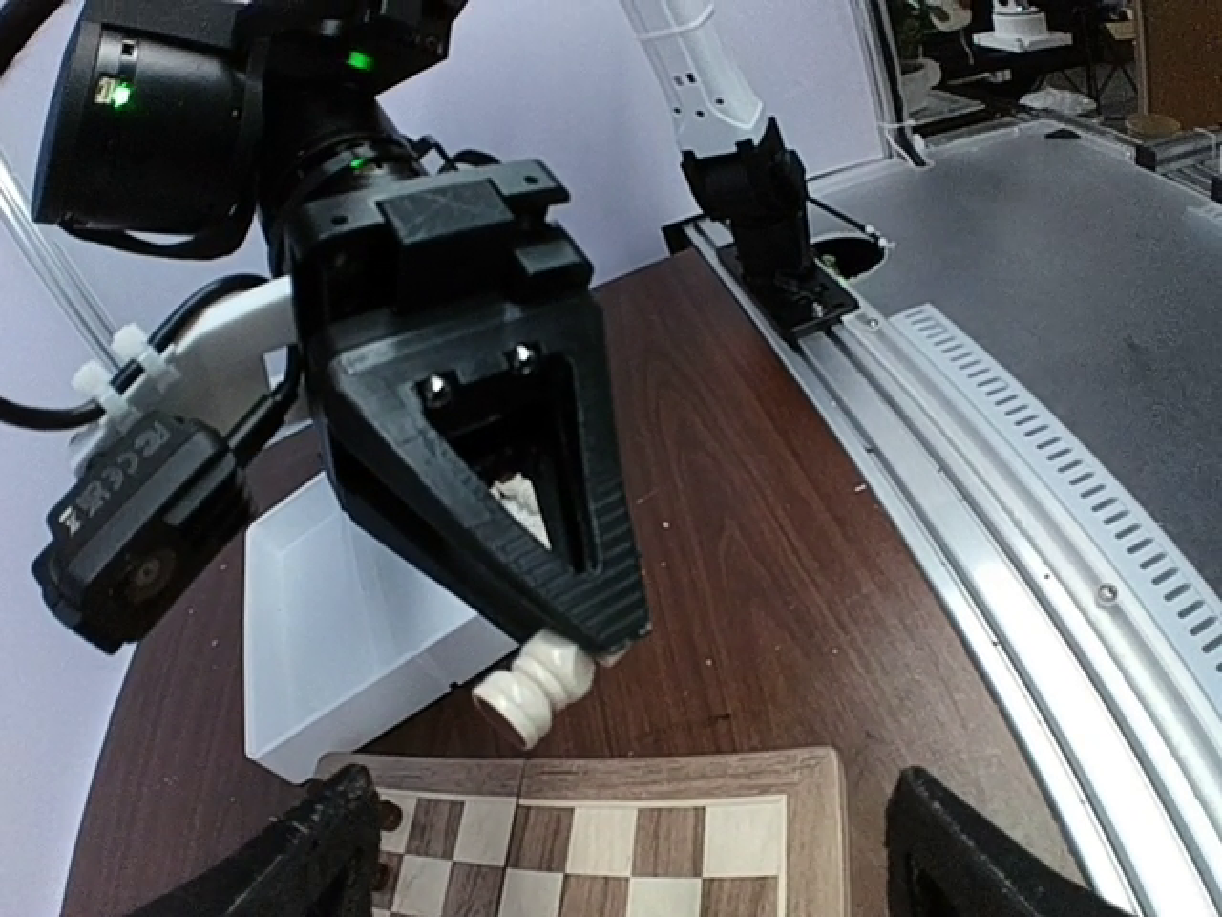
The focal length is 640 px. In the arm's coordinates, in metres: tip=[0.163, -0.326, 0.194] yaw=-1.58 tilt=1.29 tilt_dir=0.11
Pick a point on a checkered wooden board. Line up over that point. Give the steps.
Checkered wooden board: at (732, 835)
Where the gripper would land: below the image
Gap right in the image ≈ -0.023 m
Gap up in the image ≈ 0.041 m
Image right, in the arm's axes = (cos(yaw), sin(yaw)) = (cos(-1.58), sin(-1.58)) = (-0.009, -1.000)
Image up, in the arm's axes = (-sin(yaw), cos(yaw)) = (1.000, -0.009)
Move = gap right × image right + gap up × image up = -0.023 × (-0.009, -1.000) + 0.041 × (1.000, -0.009) = (0.041, 0.023) m
Goal = tip + move = (0.163, -0.326) + (0.041, 0.023) = (0.204, -0.303) m
Length of the move = √(0.041² + 0.023²) = 0.047 m
Lined up already (within 0.02 m)? 0.047 ≥ 0.02, so no
